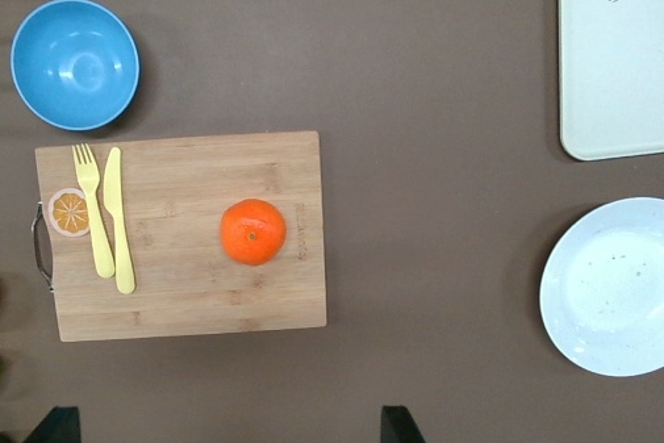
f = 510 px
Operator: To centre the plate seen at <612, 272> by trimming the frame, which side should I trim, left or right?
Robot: left
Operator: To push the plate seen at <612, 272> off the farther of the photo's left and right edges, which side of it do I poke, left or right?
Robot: right
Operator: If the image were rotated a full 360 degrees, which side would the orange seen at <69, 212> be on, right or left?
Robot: left
